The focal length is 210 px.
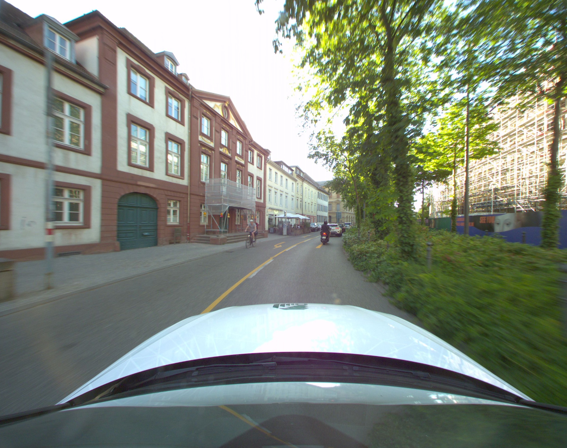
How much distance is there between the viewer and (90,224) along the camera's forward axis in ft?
32.6

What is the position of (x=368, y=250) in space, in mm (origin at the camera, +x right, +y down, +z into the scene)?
(2884, 968, 7595)

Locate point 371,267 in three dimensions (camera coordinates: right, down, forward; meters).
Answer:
(2.44, 1.28, 6.13)

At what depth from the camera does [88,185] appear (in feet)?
32.3

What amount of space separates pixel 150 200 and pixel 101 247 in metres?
3.85

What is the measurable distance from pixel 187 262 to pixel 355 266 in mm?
6597

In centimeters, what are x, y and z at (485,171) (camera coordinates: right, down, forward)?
(2781, -716, 2984)

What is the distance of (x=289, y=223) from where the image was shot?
110 feet

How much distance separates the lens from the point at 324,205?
68.7 m

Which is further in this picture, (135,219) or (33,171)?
(135,219)

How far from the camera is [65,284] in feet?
18.0

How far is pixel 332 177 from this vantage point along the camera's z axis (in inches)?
998

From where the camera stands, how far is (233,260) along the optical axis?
908cm

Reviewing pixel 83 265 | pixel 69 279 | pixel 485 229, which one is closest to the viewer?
pixel 69 279

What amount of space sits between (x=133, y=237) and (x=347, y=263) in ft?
38.8

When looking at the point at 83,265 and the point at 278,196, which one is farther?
the point at 278,196

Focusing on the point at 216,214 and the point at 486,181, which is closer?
the point at 216,214

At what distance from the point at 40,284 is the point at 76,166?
21.0ft

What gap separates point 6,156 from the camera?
296 inches

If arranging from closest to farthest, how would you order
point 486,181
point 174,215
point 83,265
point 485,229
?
point 83,265 < point 485,229 < point 174,215 < point 486,181

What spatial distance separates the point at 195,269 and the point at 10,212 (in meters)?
7.04

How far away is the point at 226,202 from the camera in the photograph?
19.9 meters

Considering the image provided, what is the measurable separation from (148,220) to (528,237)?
1895 centimetres
